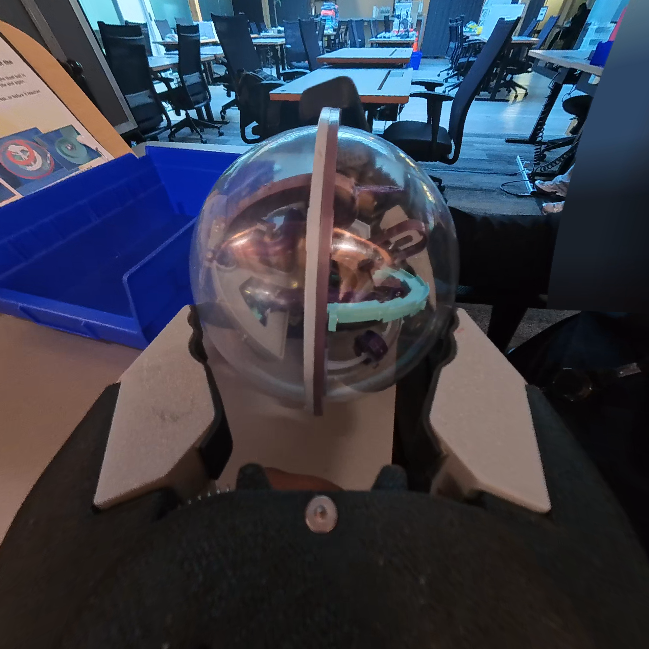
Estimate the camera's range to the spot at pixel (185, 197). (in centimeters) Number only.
45.6
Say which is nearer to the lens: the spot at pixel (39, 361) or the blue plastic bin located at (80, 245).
spot at pixel (39, 361)
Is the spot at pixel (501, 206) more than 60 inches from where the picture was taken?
Yes
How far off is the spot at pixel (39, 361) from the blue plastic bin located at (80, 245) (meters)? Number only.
0.159
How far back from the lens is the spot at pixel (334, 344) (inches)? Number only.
4.2
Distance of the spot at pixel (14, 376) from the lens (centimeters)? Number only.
26.4
